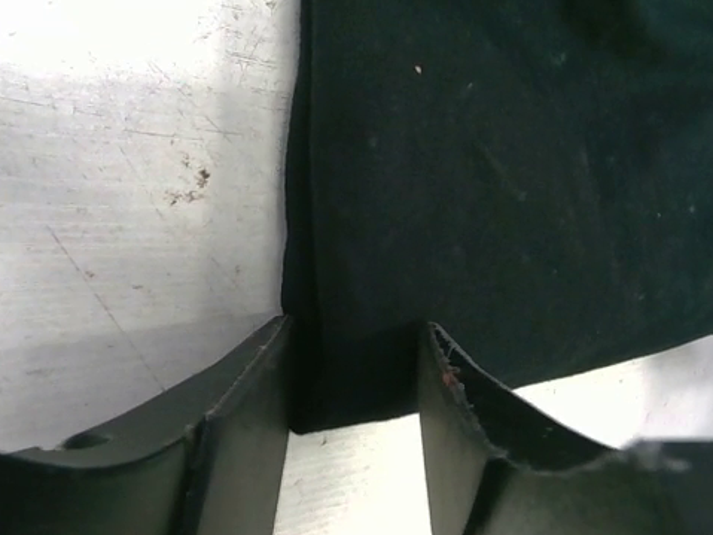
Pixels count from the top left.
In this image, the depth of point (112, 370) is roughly 5.1 in.
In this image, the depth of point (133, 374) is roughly 5.2 in.
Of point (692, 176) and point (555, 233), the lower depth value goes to point (555, 233).
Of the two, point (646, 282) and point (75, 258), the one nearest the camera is point (75, 258).
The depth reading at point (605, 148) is 7.6 in.
